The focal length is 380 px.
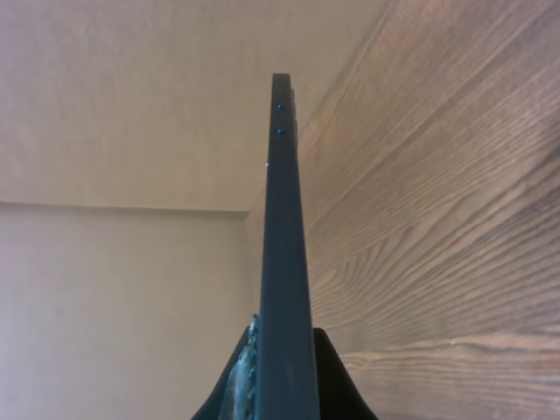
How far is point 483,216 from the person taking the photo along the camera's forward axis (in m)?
0.318

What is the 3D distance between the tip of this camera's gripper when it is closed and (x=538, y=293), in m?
0.261

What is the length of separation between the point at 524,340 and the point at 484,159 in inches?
5.87

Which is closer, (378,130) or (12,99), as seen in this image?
(378,130)

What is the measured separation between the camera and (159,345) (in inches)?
36.69

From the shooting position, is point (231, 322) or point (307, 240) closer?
point (307, 240)

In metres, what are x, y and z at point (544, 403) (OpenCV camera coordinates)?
(0.195, 0.143, 0.269)

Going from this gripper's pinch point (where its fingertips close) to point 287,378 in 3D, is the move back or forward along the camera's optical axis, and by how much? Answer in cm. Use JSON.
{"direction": "back", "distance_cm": 3.4}

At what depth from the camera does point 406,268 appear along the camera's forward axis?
1.355 ft

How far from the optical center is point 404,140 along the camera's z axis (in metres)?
0.415

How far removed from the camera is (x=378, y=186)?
1.513ft

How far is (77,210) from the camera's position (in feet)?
3.310

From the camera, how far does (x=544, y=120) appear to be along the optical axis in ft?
0.876

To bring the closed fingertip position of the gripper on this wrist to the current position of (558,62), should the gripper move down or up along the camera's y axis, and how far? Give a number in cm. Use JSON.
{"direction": "up", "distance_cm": 13.9}

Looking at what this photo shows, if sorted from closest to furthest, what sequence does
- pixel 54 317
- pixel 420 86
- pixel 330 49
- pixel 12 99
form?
pixel 420 86, pixel 330 49, pixel 12 99, pixel 54 317

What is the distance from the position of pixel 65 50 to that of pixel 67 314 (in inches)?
27.11

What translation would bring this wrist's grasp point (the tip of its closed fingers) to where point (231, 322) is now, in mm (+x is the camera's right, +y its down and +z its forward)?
(-127, 254, 882)

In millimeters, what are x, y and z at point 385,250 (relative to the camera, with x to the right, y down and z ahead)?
(127, 48, 449)

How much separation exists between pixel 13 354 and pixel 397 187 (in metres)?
0.944

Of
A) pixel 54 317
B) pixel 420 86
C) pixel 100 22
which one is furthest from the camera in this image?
pixel 54 317

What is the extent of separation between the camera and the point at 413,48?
0.397 m

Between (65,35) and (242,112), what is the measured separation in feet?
0.831

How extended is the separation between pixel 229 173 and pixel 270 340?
2.478 ft

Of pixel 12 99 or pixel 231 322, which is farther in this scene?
pixel 231 322

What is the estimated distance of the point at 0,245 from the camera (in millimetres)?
959

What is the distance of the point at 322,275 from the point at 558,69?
0.423 metres

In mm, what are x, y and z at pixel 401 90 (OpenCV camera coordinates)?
(137, -134, 416)
